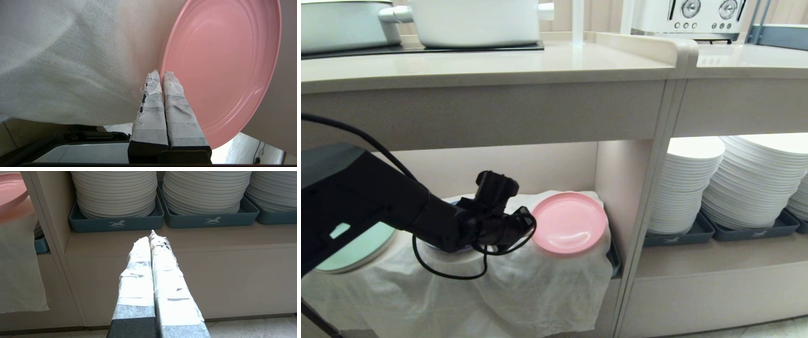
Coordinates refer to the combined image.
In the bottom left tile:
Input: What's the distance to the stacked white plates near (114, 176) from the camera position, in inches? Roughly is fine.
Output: around 18 in
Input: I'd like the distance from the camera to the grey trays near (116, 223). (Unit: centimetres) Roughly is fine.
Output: around 52 cm
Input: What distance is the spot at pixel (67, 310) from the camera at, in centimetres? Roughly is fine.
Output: around 62 cm
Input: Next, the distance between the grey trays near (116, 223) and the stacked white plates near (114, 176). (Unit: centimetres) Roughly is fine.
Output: around 12 cm
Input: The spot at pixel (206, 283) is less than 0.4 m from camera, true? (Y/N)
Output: N
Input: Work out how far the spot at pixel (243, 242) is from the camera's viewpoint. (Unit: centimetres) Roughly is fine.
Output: around 51 cm
